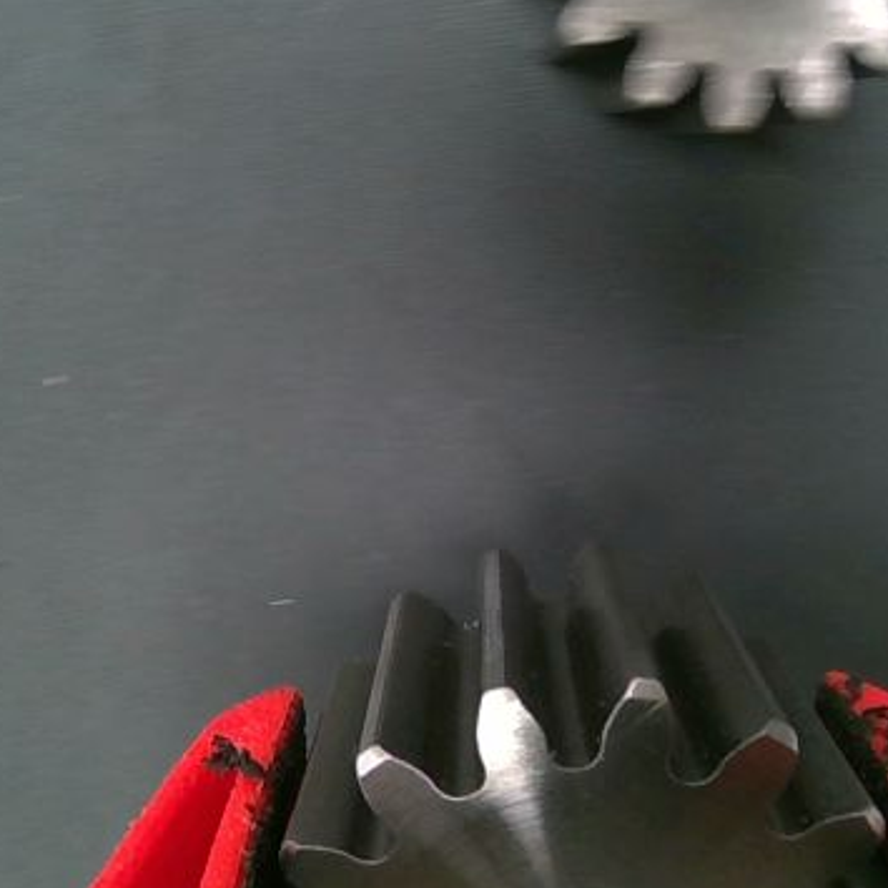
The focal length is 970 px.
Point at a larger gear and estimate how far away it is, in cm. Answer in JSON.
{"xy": [578, 851], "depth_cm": 7.2}
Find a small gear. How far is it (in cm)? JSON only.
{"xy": [783, 28], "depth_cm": 10.3}
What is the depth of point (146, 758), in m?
0.132
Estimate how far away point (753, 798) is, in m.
0.071
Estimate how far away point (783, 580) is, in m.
0.129
